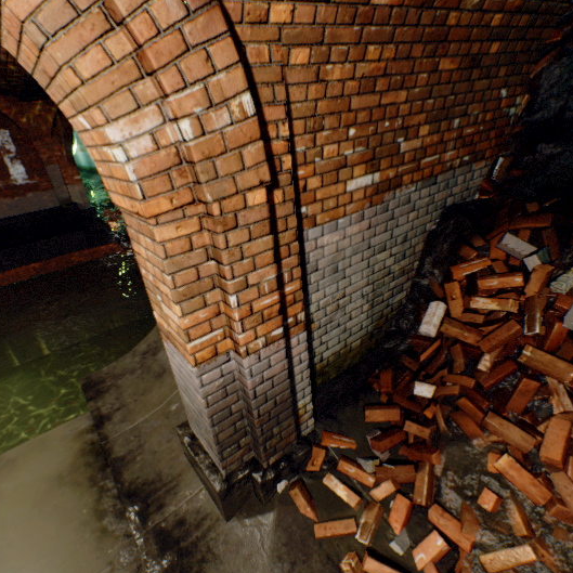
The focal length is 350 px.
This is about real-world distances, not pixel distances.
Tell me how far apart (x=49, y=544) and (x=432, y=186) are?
4792 millimetres

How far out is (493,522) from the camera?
2.40 meters

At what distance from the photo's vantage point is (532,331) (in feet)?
8.70

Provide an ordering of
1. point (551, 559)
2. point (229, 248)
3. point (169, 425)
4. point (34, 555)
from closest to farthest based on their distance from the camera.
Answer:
1. point (229, 248)
2. point (551, 559)
3. point (34, 555)
4. point (169, 425)

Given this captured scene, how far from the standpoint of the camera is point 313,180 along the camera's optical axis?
8.20 feet

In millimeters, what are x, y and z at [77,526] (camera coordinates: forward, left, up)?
(2964, 1905, -2189)

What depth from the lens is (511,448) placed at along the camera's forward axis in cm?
260

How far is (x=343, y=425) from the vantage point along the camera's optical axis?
3249 millimetres

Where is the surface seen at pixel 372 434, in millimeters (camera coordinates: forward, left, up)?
(3126, -764, -1344)

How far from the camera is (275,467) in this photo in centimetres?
272

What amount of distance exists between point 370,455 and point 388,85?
3.01m

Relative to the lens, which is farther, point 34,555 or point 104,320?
point 104,320

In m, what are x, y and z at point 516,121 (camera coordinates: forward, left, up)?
(4.06, -2.52, 1.81)

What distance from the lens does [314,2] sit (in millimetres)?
1901

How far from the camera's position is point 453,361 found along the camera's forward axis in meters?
3.11

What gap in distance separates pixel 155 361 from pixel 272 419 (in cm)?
265

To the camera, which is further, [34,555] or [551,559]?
[34,555]

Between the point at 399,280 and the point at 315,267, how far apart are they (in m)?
1.24

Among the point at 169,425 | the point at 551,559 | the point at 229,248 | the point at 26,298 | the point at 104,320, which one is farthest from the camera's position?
the point at 104,320

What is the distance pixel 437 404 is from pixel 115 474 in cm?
310

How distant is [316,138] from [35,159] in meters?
14.9

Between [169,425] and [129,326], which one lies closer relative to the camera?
[169,425]

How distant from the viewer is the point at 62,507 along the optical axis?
10.3 feet
